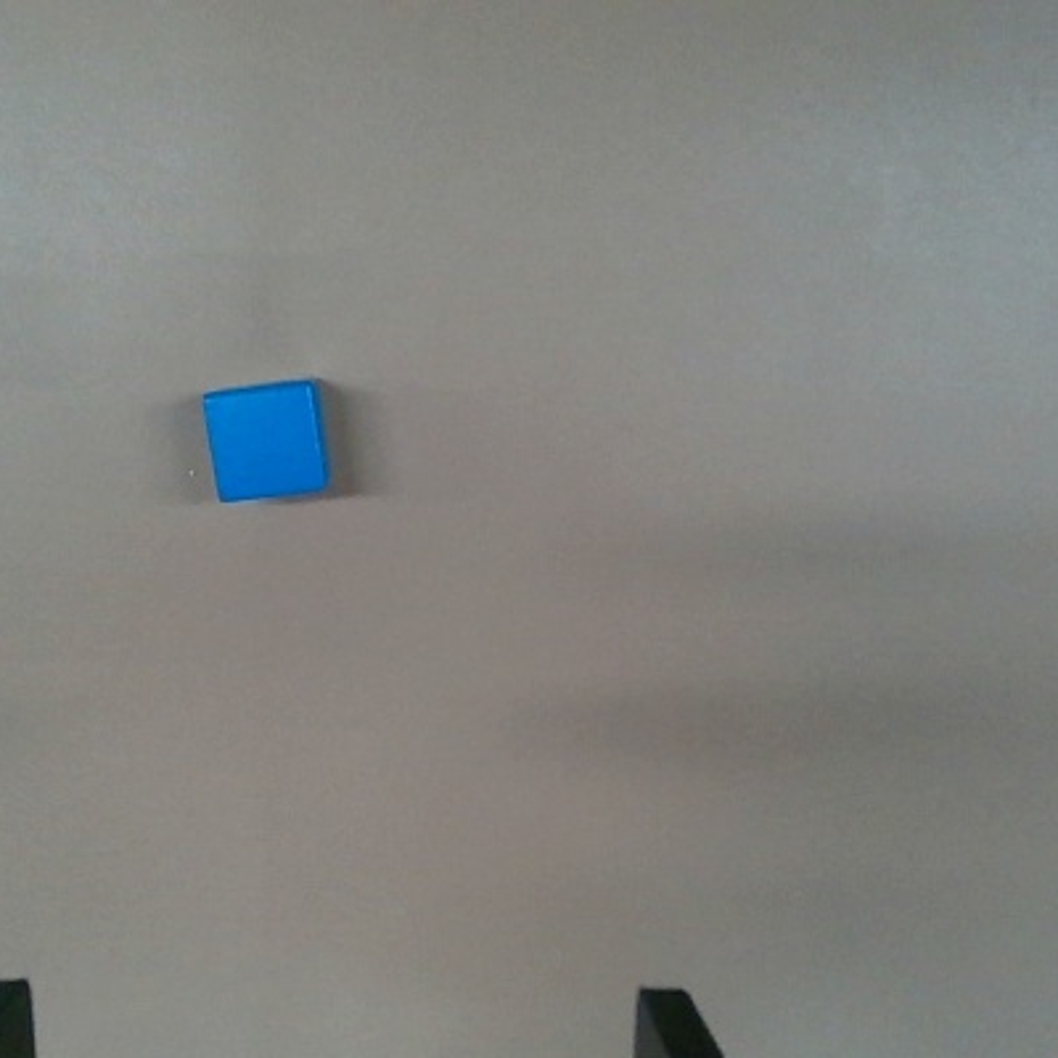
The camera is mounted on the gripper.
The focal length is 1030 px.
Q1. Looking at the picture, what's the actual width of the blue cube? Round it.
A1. 5 centimeters

